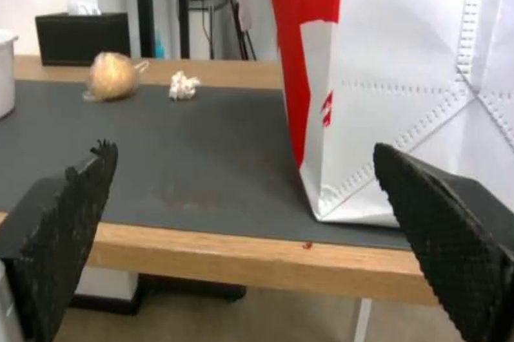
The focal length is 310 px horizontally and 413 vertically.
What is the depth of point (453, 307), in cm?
8.5
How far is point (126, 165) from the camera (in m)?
0.376
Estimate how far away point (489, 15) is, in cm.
21.0
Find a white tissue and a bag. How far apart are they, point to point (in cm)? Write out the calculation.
White tissue: pixel (182, 88), depth: about 57.3 cm
Bag: pixel (404, 17), depth: about 22.5 cm
Difference across the image: about 20.4 cm
Depth difference = 57.3 - 22.5 = 34.8 cm
Total distance = sqrt(difference across the image^2 + depth difference^2) = sqrt(20.4^2 + 34.8^2) = 40.3 cm
